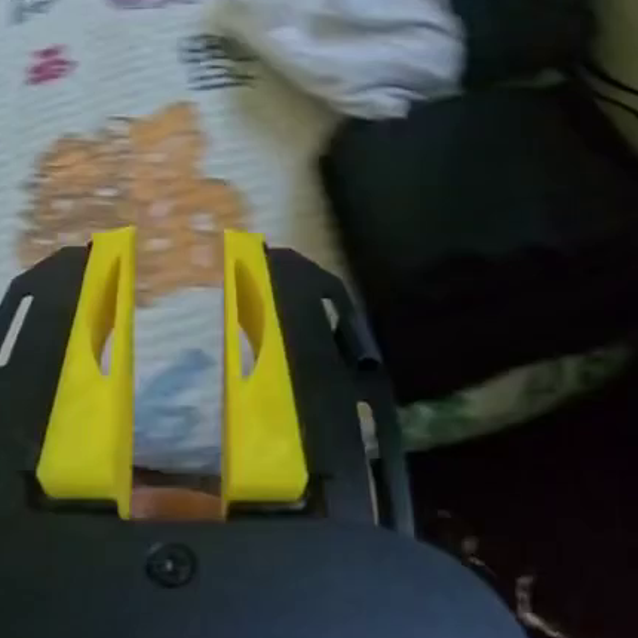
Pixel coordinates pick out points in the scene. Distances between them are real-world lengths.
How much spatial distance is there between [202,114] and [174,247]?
11.7 centimetres

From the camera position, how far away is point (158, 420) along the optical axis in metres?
0.28

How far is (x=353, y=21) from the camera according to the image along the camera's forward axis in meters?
0.26

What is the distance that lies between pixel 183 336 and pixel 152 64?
24.0cm

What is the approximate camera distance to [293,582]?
51 millimetres

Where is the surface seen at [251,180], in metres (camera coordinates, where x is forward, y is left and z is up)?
(0.310, 0.050, 0.107)

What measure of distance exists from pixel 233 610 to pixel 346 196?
0.913 ft

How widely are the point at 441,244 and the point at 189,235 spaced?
0.18 meters

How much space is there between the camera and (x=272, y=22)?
280 millimetres

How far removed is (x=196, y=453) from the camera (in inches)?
11.79

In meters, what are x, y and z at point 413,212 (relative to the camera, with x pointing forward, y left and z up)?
(0.274, -0.064, 0.067)

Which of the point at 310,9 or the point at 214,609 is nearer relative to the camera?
the point at 214,609

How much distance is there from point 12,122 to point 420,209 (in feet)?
1.15

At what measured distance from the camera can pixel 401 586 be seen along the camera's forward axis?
2.13 inches

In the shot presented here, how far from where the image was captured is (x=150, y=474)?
29.8cm

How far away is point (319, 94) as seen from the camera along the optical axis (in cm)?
28.5

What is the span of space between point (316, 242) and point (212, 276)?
0.273ft

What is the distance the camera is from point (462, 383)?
0.32 m

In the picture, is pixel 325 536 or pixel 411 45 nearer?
pixel 325 536

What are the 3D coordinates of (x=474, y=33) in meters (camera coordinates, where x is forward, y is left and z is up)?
(0.288, -0.143, 0.217)

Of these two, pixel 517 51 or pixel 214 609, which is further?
pixel 517 51
